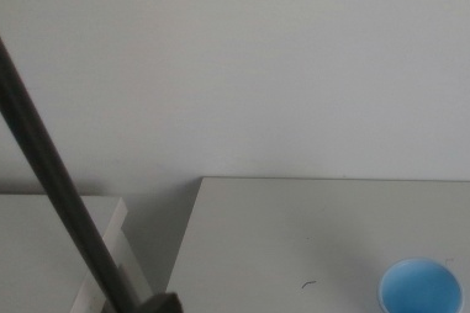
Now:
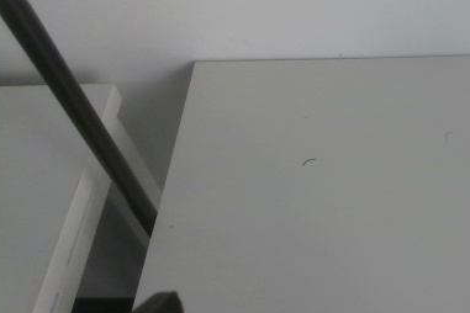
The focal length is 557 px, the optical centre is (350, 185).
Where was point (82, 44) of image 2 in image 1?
[93, 158]
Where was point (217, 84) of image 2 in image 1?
[222, 200]
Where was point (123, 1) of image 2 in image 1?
[138, 122]
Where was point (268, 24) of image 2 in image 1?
[276, 146]
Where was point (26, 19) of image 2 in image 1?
[45, 158]
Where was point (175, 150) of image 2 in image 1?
[175, 268]
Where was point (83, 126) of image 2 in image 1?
[87, 254]
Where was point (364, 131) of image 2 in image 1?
[365, 255]
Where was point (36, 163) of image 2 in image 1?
[34, 276]
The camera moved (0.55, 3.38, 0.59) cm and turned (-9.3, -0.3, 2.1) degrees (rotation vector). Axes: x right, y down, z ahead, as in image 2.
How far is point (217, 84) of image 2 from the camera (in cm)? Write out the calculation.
In image 1: (222, 200)
Lens distortion: small
Without the rotation = (222, 200) rotated by (9.3, 0.3, -2.1) degrees = (223, 114)
Disparity in y = 114 - 84 = 30 px
Pixels from centre = 114 - 185 = -71 px
Depth = (focal length * move down - pixels from centre * move ahead) / disparity = (557 * 3.38 - (-71) * 0.59) / 30 = (1882.66 - (-41.89)) / 30 = 1924.55 / 30 = 64.2 cm
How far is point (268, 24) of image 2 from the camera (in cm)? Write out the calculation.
In image 1: (276, 146)
Lens distortion: small
Without the rotation = (276, 146) rotated by (9.3, 0.3, -2.1) degrees = (274, 56)
Disparity in y = 56 - 24 = 32 px
Pixels from centre = 56 - 185 = -129 px
Depth = (focal length * move down - pixels from centre * move ahead) / disparity = (557 * 3.38 - (-129) * 0.59) / 32 = (1882.66 - (-76.11)) / 32 = 1958.77 / 32 = 61.2 cm
